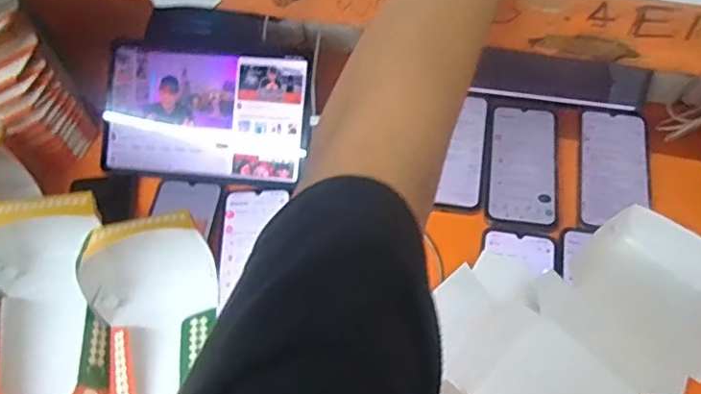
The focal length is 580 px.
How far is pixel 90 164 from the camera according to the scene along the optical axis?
70.1cm

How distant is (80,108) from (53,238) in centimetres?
16.2

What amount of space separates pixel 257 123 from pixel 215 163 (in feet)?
0.227

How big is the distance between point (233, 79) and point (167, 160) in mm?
124

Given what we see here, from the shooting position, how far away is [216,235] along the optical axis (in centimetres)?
64.7

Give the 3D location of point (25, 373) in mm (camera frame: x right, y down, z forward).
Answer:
(-325, 177, 588)

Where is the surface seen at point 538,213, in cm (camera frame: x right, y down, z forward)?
(20.7, 1.9, 64.0)

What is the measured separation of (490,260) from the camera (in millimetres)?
608

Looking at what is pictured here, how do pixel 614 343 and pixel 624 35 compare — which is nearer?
pixel 624 35

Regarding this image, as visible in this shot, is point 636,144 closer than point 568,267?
No

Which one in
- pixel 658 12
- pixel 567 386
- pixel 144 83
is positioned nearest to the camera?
pixel 658 12

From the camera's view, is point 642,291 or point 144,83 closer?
point 642,291

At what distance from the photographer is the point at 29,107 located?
64.4cm

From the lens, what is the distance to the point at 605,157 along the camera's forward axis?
0.674m

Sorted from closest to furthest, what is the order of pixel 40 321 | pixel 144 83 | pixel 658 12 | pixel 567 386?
pixel 658 12 → pixel 567 386 → pixel 40 321 → pixel 144 83

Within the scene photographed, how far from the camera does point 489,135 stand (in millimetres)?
697

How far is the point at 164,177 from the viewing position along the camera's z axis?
2.268ft

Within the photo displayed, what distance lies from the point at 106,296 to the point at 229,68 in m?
0.287

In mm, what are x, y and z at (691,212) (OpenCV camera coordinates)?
(377, 18, 638)

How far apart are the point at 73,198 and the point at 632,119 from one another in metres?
0.623

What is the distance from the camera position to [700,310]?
54.7cm

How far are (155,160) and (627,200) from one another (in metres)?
0.542

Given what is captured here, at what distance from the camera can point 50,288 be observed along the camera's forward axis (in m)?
0.635
